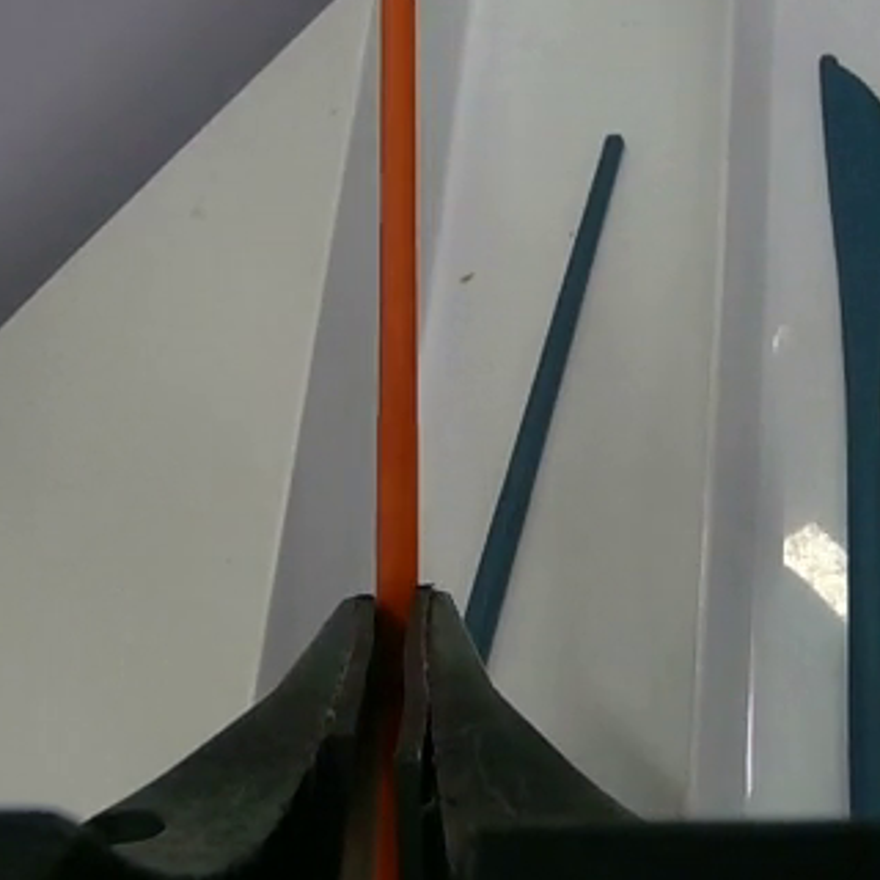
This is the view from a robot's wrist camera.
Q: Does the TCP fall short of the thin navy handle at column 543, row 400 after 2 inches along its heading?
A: Yes.
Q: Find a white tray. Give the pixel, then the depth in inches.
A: column 735, row 221, 8.3 inches
